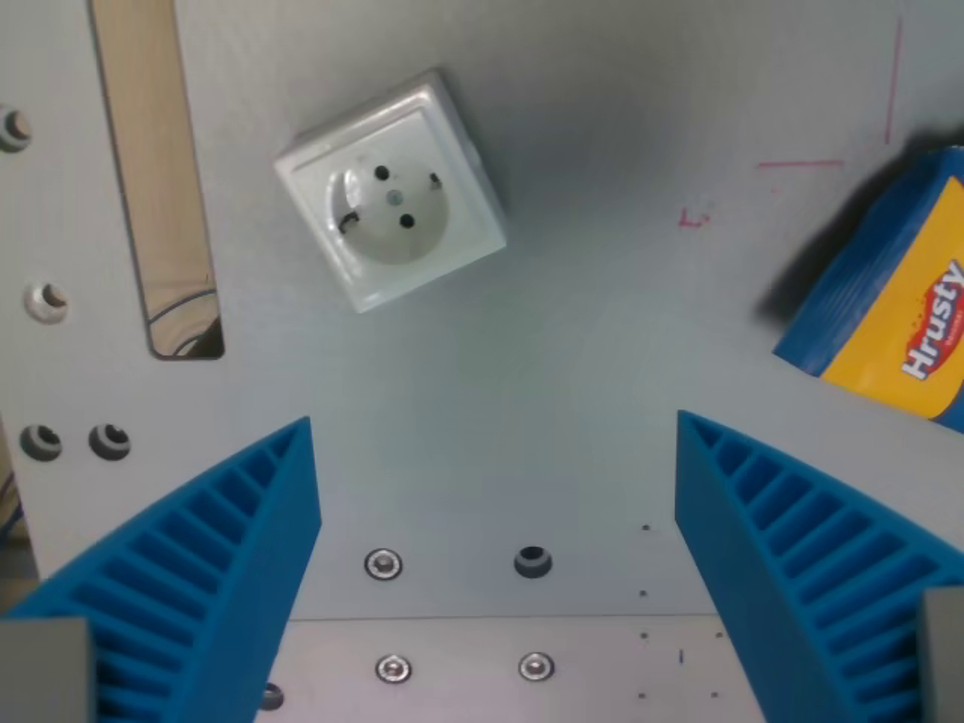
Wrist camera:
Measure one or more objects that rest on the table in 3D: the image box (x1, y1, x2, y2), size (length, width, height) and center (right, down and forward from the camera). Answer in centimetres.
white power socket: [276, 72, 506, 312]; [6.2, 6.1, 5.1]; [-3.0, -6.4, 33.6] cm

